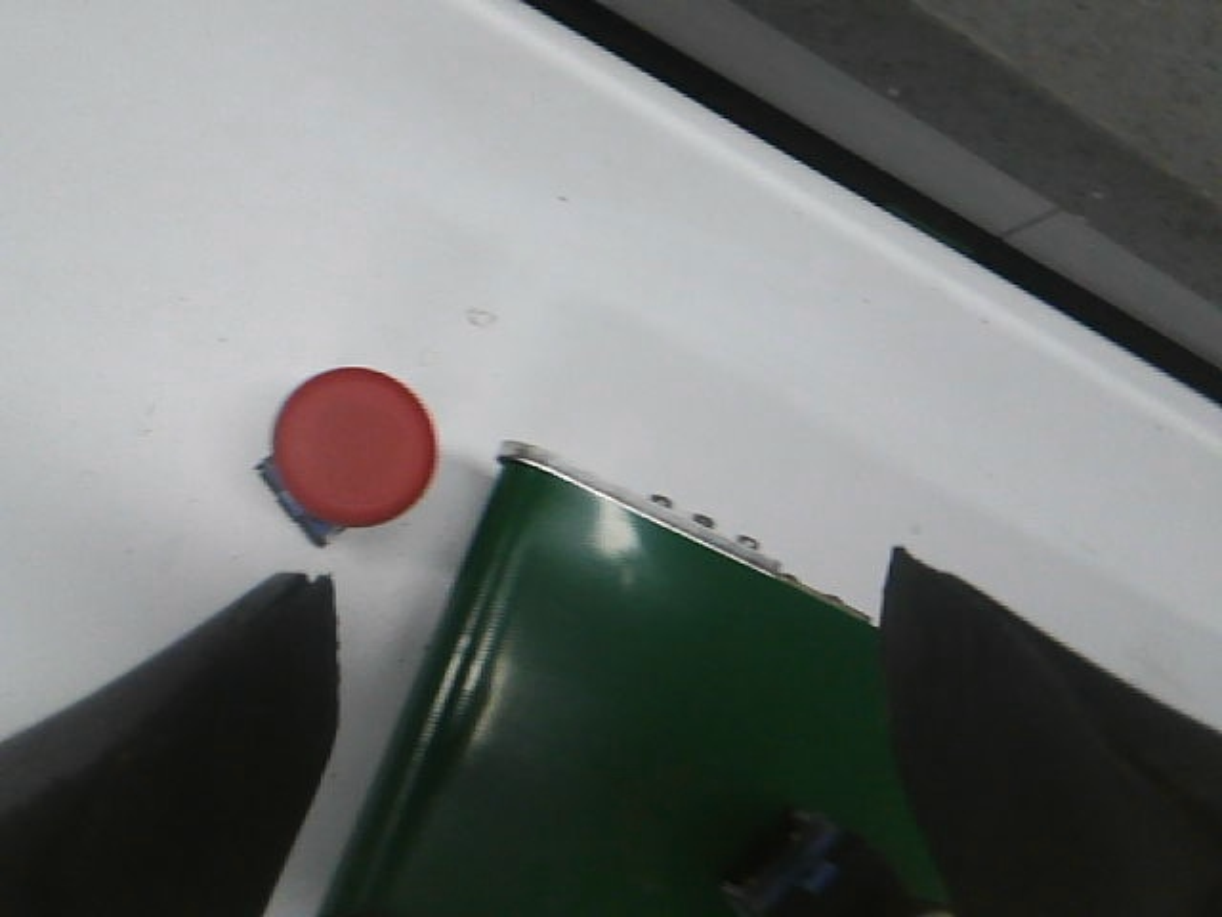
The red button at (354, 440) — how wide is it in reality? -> 4 centimeters
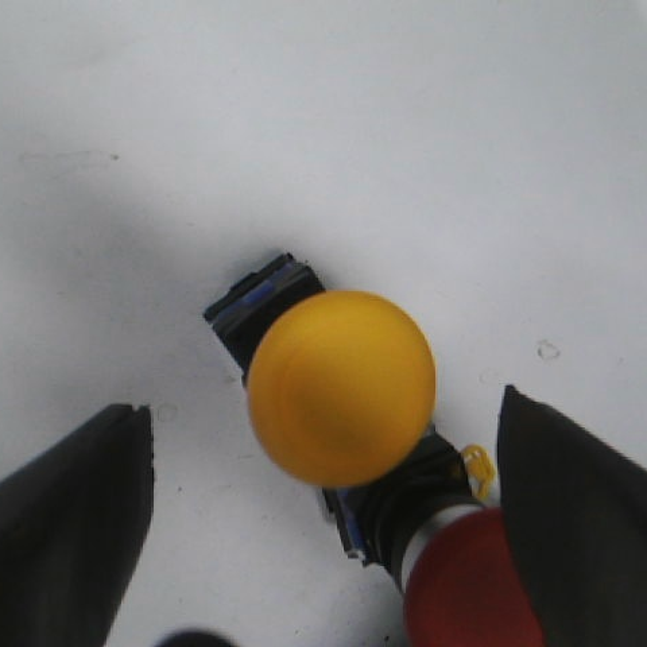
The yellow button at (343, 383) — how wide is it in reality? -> 4 centimeters
